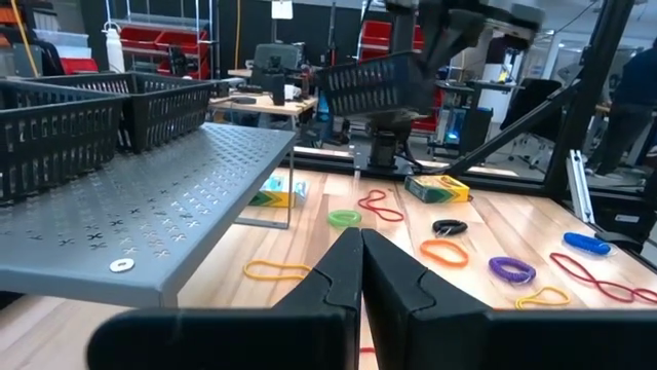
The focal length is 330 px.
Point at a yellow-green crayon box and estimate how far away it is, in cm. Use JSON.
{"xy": [272, 196], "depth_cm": 52.7}
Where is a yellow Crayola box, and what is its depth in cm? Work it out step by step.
Location: (434, 188)
Endpoints: (406, 189), (468, 189)
Size in the image = 468 − 406 = 62 px
True size ≈ 11.5 cm
Depth = focal length × true size / size in the image = 330 × 11.5 / 62 = 61.2 cm
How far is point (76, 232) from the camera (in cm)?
16.8
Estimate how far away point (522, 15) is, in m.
0.330
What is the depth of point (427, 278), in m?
0.070
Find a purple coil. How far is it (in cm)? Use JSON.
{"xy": [524, 276], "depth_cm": 40.2}
